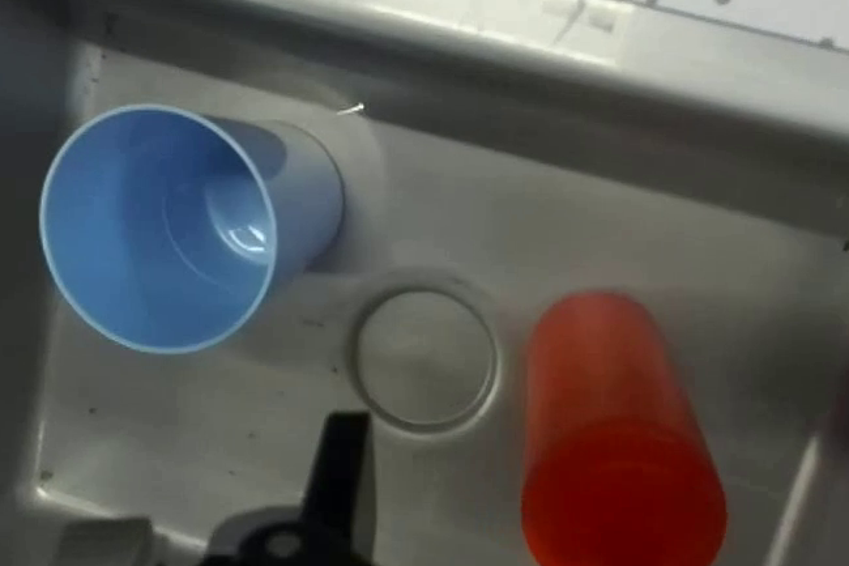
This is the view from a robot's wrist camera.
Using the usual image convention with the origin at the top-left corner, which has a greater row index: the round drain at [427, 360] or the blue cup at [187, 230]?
the round drain
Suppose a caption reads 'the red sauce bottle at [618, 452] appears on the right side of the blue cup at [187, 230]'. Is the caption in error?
no
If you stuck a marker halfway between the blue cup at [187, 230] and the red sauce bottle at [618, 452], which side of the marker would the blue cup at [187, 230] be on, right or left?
left
